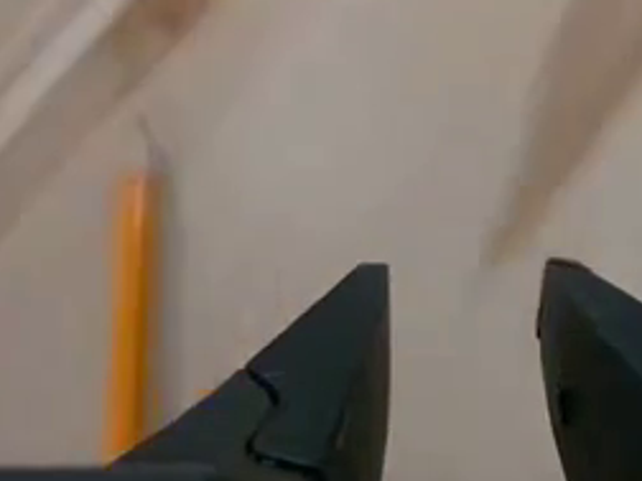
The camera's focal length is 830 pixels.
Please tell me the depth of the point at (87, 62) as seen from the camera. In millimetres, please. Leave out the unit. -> 193
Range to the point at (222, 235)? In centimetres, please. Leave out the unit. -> 18.5
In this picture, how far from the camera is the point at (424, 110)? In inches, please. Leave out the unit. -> 8.0
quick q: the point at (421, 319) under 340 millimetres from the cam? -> yes
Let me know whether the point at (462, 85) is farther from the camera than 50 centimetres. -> no
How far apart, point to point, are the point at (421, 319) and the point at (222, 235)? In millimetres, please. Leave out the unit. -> 48
